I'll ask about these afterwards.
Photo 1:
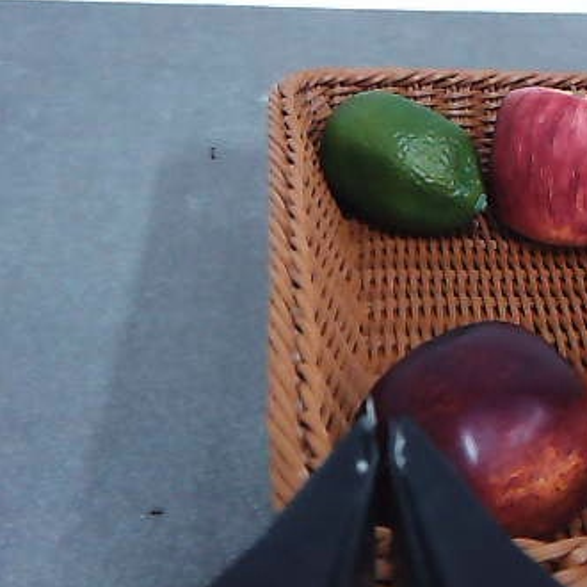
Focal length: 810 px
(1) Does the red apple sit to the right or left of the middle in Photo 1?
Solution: right
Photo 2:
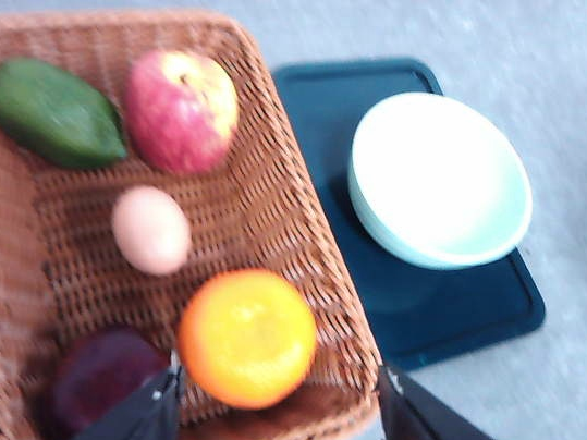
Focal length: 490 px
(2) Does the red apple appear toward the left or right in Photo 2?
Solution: left
